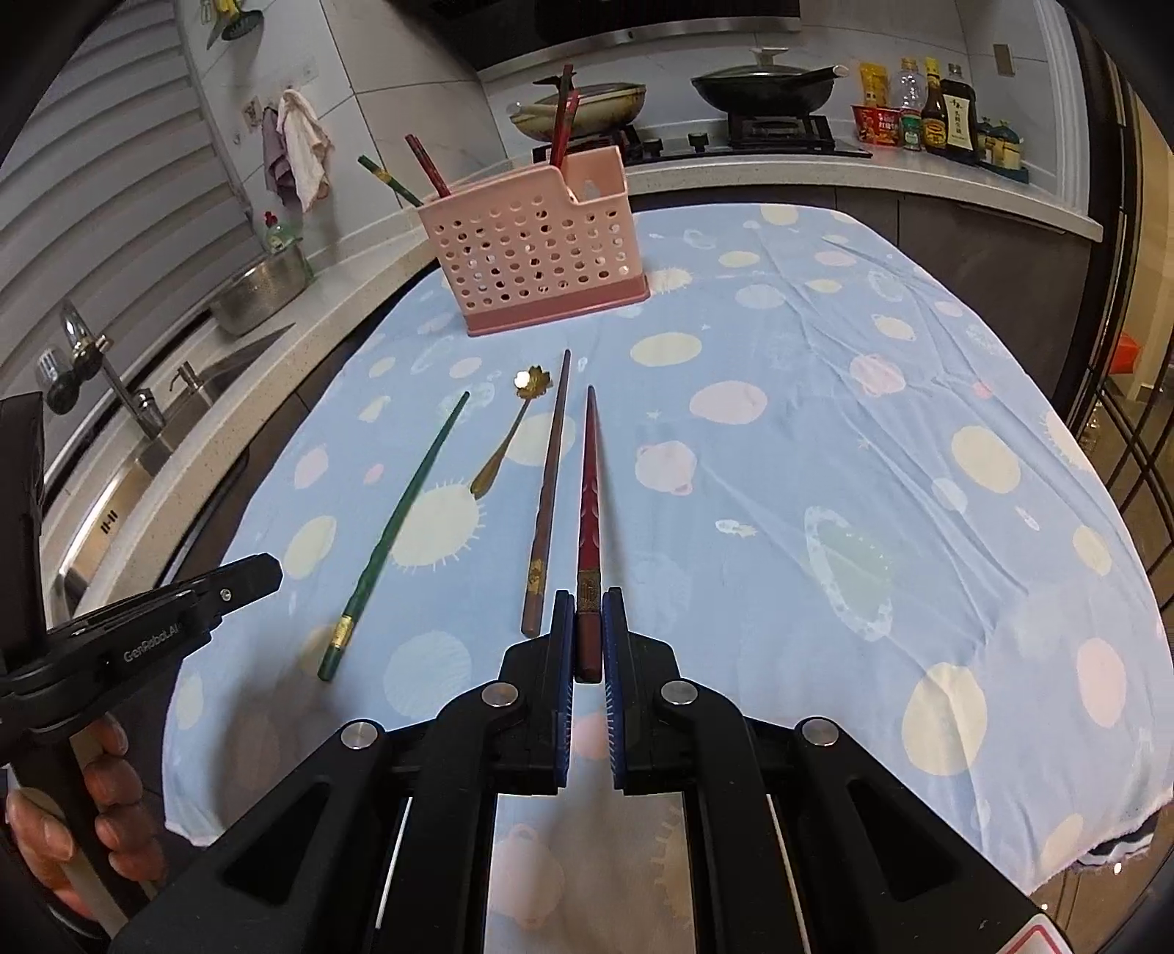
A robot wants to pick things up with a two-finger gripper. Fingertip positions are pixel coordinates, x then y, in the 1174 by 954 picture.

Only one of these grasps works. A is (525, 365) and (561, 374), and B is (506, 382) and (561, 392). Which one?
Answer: B

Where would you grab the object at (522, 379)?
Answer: [[497, 413], [564, 360]]

